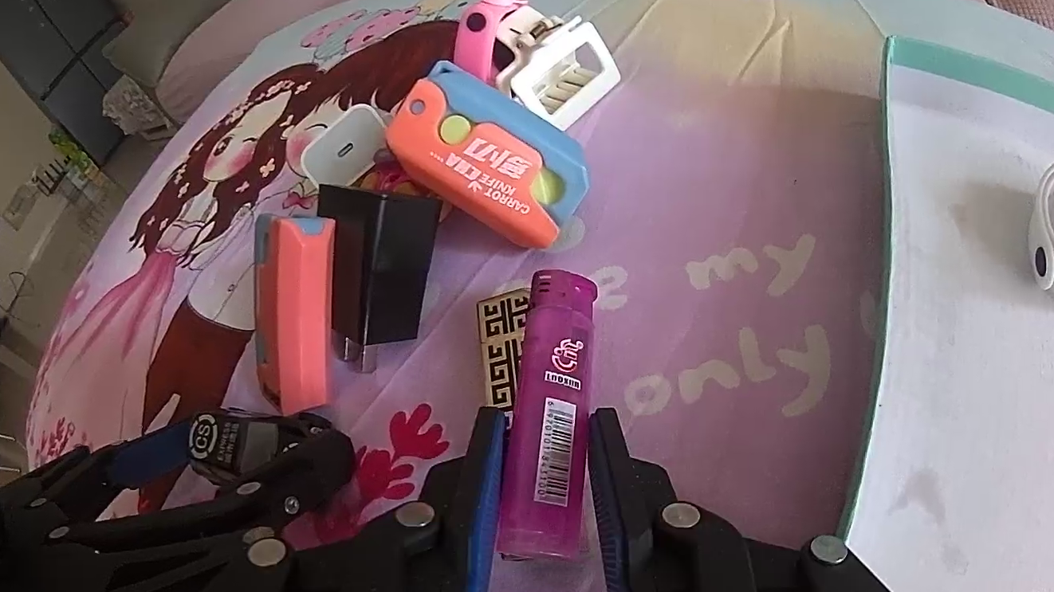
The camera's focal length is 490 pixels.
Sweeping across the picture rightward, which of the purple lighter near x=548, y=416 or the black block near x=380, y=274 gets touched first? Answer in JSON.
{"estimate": "the black block"}
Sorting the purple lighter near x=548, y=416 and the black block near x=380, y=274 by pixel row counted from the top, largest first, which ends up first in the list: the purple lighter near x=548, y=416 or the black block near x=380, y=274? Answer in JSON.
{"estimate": "the purple lighter"}
